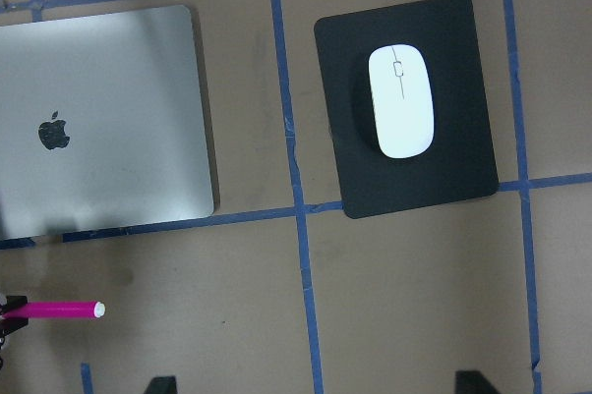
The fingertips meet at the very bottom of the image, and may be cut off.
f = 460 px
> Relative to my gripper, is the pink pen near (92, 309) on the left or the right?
Easy: left.
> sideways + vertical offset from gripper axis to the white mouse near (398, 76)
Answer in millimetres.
It's 105 millimetres to the right and 165 millimetres up.
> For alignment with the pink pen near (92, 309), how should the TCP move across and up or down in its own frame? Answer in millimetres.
The in-plane displacement from the gripper axis to the pink pen near (92, 309) amounts to 185 millimetres to the left and 55 millimetres down.
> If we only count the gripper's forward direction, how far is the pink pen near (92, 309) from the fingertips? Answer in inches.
Estimated 10.1 inches.
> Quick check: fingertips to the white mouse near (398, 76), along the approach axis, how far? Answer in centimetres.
Close to 31.1 centimetres.
